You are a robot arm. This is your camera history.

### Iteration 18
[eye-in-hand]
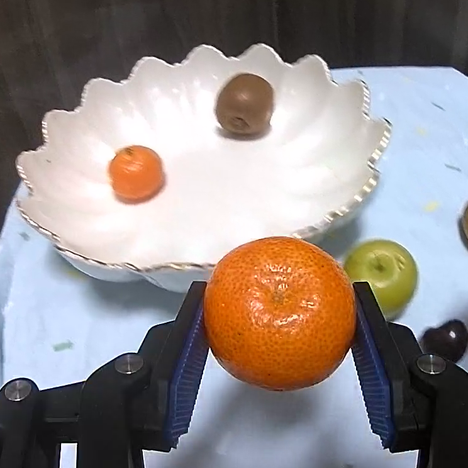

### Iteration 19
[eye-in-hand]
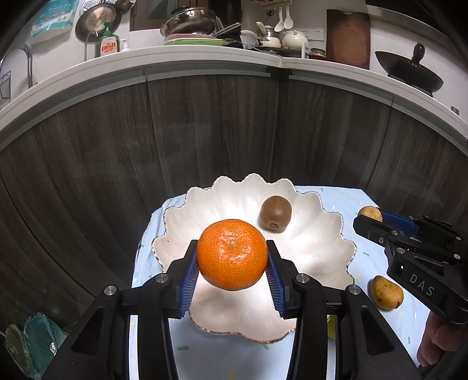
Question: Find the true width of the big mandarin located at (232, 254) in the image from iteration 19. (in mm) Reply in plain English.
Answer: I'd estimate 40mm.

